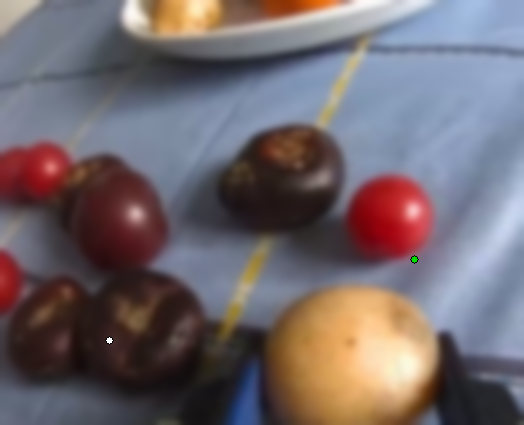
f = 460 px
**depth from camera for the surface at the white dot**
135 mm

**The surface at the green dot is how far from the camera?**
143 mm

